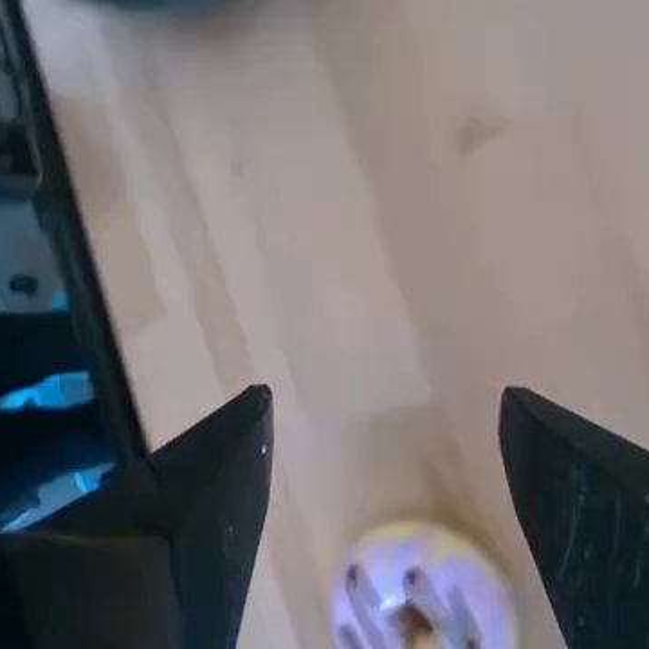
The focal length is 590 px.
(1) Teleop question: on the wrist feed, do I drive up or down to aim at the pink donut?
Solution: Down.
(2) Relative to the hand, does the pink donut fall on the left or right?
Solution: Right.
(3) Approach-axis distance from fingertips to the pink donut, please. Roughly is fine.
Solution: About 3 in.
